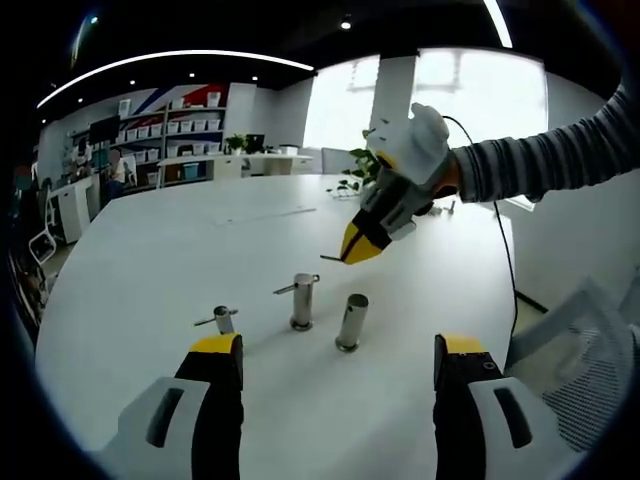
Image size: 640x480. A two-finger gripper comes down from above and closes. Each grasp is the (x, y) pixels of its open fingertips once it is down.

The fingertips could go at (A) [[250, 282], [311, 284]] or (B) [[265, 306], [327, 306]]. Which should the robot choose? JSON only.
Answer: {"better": "B", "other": "misses"}

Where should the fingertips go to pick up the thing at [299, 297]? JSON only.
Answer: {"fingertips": [[274, 323], [321, 285]]}

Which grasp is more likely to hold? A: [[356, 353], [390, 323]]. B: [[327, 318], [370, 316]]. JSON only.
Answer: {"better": "B", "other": "slips"}

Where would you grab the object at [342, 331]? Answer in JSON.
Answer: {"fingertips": [[331, 317], [372, 328]]}

